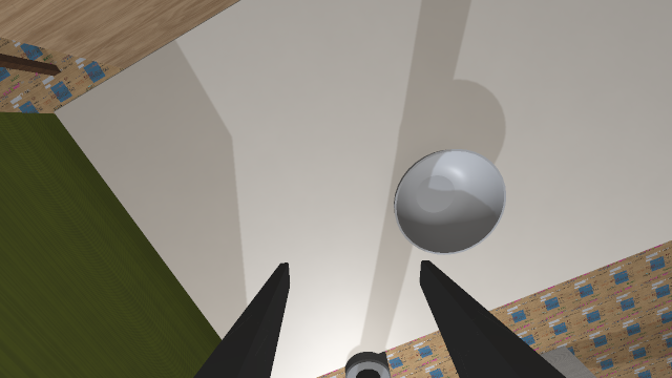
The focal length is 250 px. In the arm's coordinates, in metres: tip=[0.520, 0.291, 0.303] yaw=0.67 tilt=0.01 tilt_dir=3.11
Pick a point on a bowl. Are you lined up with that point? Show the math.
Bowl: at (449, 202)
Going straight down, the gripper lands at: (342, 173)
Gap right in the picture ≈ 0.179 m
Gap up in the picture ≈ -0.050 m
Picture right, in the arm's axes = (cos(yaw), sin(yaw)) = (cos(0.67), sin(0.67)) = (0.784, 0.621)
Picture up, in the arm's axes = (-sin(yaw), cos(yaw)) = (-0.621, 0.784)
Move = gap right × picture right + gap up × picture up = 0.179 × (0.784, 0.621) + (-0.050) × (-0.621, 0.784) = (0.171, 0.072) m
New position = tip + move = (0.520, 0.291) + (0.171, 0.072) = (0.691, 0.363) m
Distance to move = √(0.171² + 0.072²) = 0.186 m
Lined up (within 0.02 m)? 0.186 ≥ 0.02, so no
